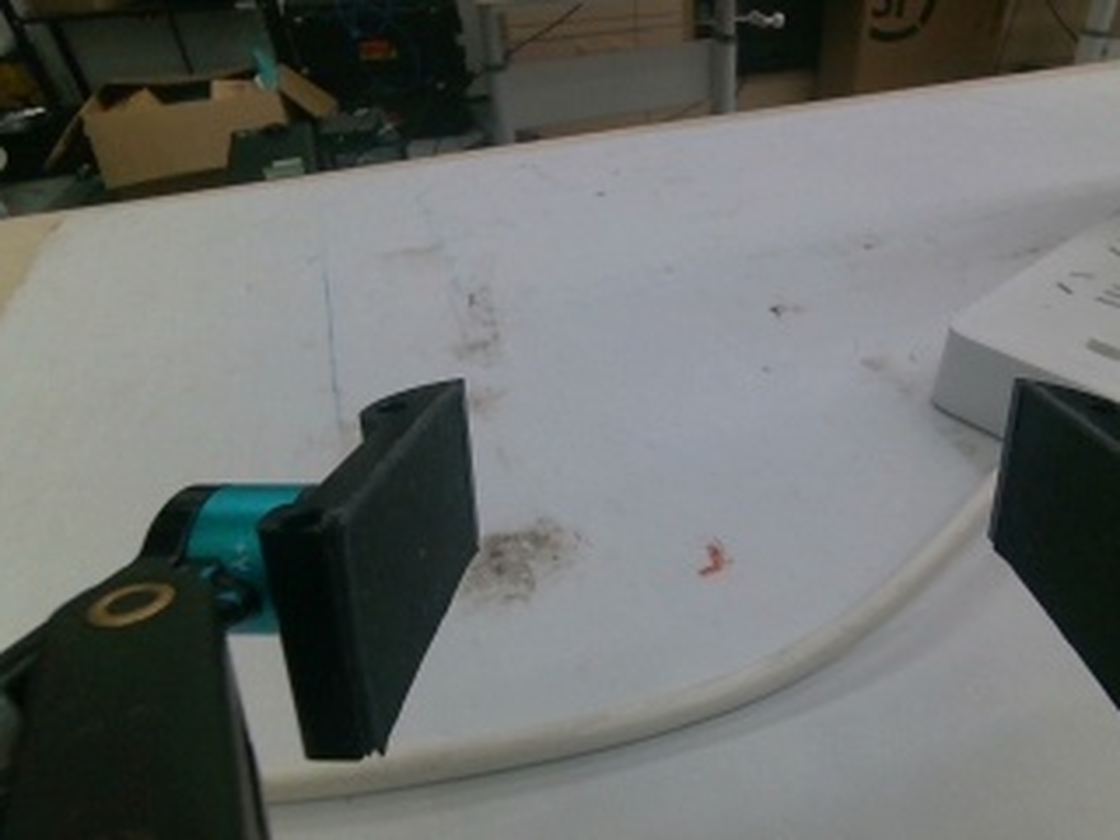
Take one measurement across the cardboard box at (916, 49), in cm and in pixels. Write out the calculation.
Physical size: about 57.8 cm
Endpoints: (824, 49), (995, 49)
Apparent size = 995 - 824 = 171 px
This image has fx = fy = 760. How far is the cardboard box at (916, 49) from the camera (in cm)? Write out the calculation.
Distance = focal length * physical size / apparent size = 760 * 57.8 / 171 = 256.9 cm
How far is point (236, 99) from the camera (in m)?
1.99
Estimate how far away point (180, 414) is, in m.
0.26
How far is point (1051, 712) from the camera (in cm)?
16.4
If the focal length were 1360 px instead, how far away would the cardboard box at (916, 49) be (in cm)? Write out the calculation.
Distance = focal length * physical size / apparent size = 1360 * 57.8 / 171 = 459.7 cm
